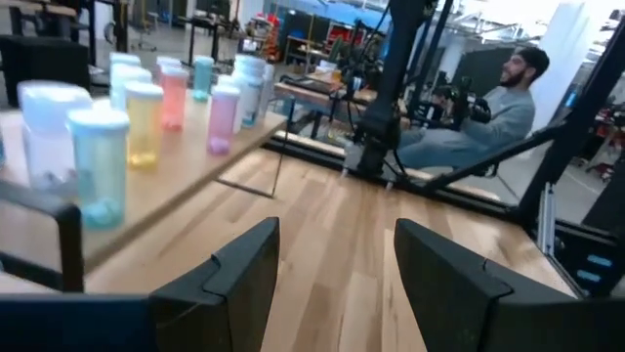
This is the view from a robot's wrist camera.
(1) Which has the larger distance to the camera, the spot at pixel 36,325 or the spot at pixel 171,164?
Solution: the spot at pixel 171,164
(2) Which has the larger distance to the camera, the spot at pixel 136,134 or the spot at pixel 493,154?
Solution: the spot at pixel 493,154
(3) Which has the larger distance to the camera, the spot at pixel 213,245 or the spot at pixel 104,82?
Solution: the spot at pixel 104,82
